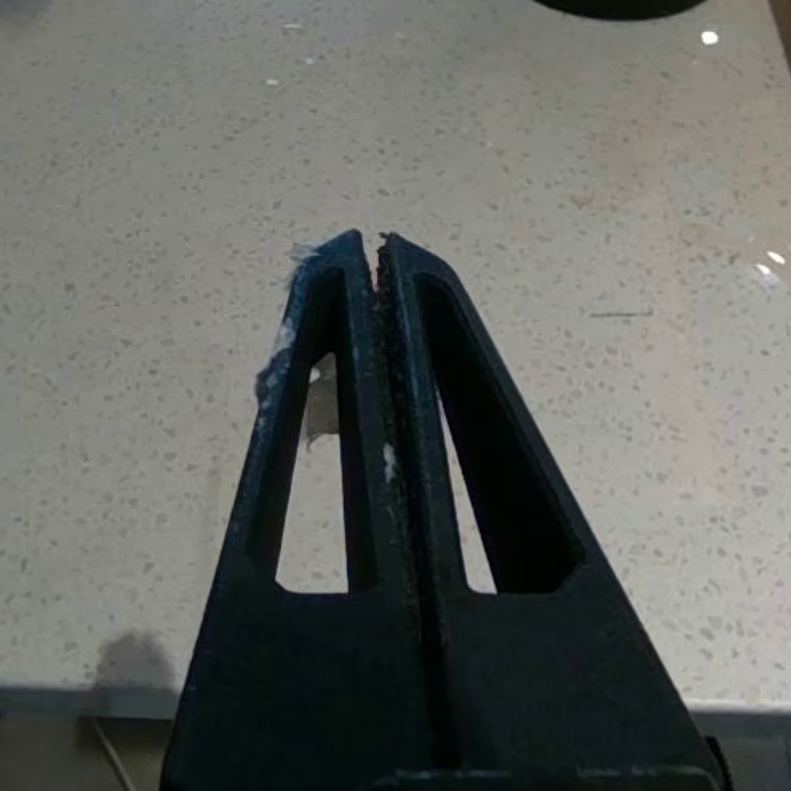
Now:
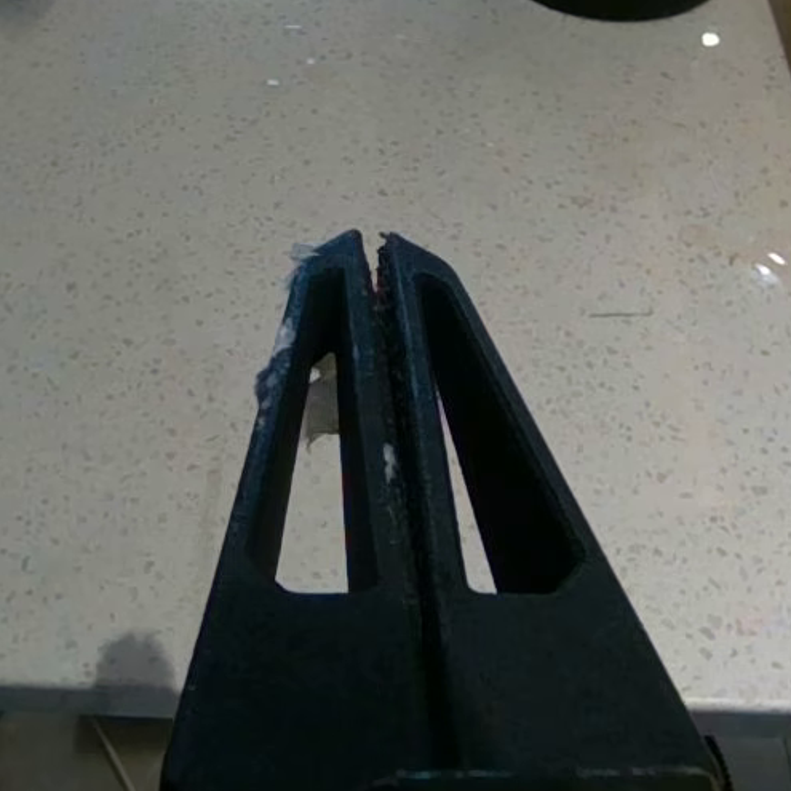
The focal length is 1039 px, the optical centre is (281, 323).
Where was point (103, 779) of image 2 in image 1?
[103, 779]
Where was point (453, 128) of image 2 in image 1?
[452, 127]
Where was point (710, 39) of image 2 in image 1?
[709, 37]
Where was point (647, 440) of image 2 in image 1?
[648, 440]
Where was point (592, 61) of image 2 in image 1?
[591, 60]
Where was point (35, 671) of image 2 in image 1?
[34, 673]
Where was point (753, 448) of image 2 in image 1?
[753, 448]
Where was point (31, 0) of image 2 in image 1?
out of view
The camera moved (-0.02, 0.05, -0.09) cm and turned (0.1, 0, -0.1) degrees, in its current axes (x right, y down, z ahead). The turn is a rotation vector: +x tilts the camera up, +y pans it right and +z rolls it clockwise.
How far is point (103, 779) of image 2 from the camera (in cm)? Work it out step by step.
Match in image 1: (103, 779)
Lens distortion: small
With the camera's turn undone = (103, 779) rotated by (-0.1, 0, 0.1) degrees = (102, 781)
Disparity in y = 781 - 779 = 2 px, too small to triangulate
Estimated depth ≈ 104.7 cm
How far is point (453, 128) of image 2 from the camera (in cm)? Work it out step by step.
Match in image 1: (452, 127)
Lens distortion: small
With the camera's turn undone = (452, 127) rotated by (-0.1, 0, 0.1) degrees = (452, 129)
Disparity in x = 452 - 453 = -1 px, too small to triangulate
Estimated depth ≈ 48.1 cm
